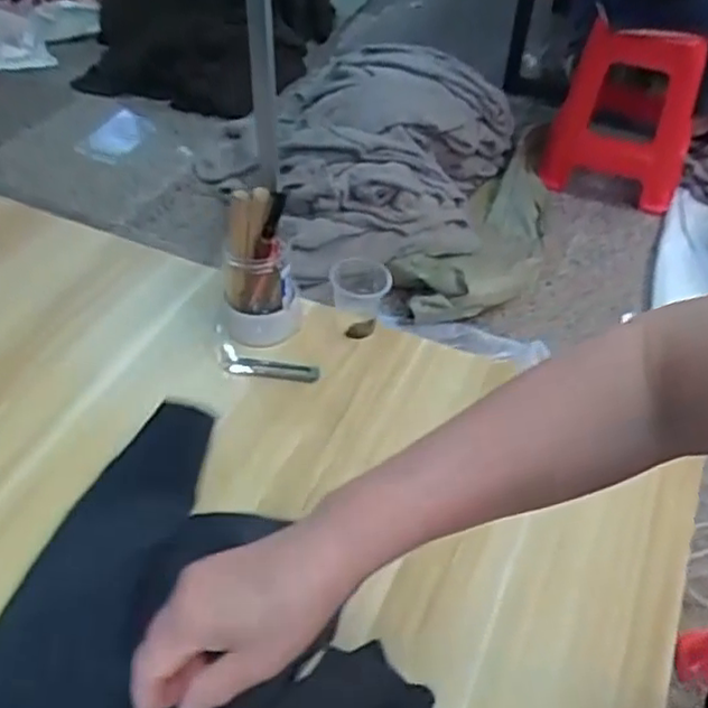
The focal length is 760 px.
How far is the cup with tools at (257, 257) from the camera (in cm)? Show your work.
Endpoints: (263, 187), (262, 346)
Actual size ≈ 17.3 cm
Apparent size = sqrt((263 - 262)^2 + (346 - 187)^2) = 159 px
Distance = focal length * actual size / apparent size = 760 * 17.3 / 159 = 82.7 cm
